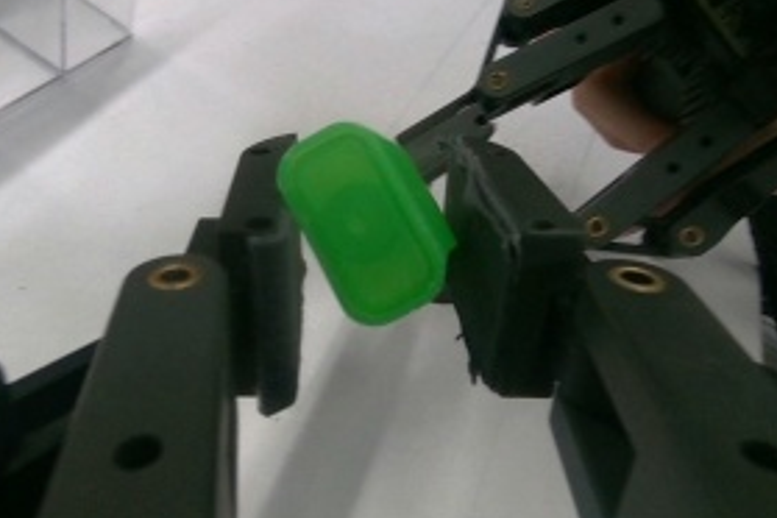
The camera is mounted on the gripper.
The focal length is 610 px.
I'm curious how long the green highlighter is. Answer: 3.0 cm.
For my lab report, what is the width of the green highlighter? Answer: 2.0 cm.
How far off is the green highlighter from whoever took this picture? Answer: 9.1 cm.
